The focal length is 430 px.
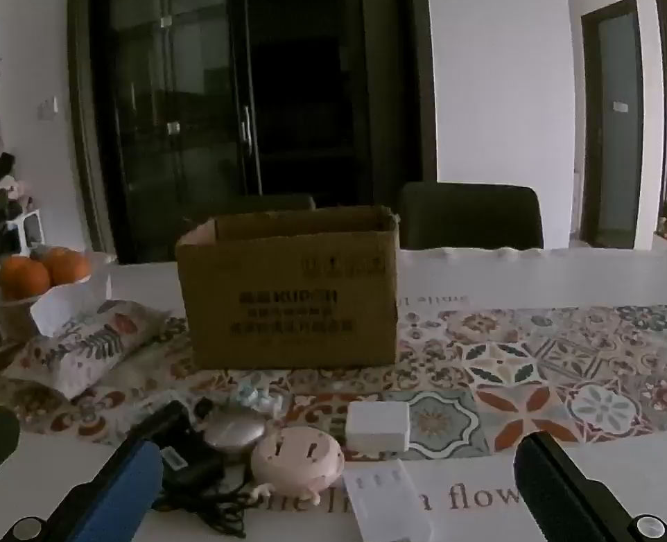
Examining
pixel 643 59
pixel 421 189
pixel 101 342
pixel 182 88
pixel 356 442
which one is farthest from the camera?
pixel 643 59

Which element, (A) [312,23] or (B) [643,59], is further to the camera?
(B) [643,59]

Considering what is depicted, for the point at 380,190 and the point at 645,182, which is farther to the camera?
the point at 645,182

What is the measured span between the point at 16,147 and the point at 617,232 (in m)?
4.118

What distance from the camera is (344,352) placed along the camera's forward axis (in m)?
0.449

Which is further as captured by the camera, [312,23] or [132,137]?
[132,137]

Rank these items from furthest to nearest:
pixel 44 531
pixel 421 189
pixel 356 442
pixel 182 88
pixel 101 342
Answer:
pixel 182 88, pixel 421 189, pixel 101 342, pixel 356 442, pixel 44 531

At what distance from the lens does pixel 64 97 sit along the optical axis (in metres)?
1.585

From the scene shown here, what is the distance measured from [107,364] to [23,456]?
16.1cm

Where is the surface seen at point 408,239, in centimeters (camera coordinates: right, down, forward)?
(18.2, -7.8, 103.0)

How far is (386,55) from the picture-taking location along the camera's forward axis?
166.3cm

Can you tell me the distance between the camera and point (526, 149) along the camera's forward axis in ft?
5.061

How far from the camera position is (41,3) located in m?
1.409

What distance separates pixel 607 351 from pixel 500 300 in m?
0.191

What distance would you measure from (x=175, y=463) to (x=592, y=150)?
3.992m

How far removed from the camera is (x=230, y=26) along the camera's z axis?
1564 mm

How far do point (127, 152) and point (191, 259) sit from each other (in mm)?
1672

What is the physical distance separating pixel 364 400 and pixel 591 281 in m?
0.508

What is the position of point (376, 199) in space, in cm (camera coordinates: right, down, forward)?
(19.0, -31.5, 186.9)

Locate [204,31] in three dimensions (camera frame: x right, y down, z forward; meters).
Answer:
(-0.549, -1.042, 1.575)

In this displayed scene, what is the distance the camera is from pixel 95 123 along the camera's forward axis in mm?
1684

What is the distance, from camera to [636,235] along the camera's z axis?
8.484 ft

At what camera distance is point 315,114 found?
1.722 metres
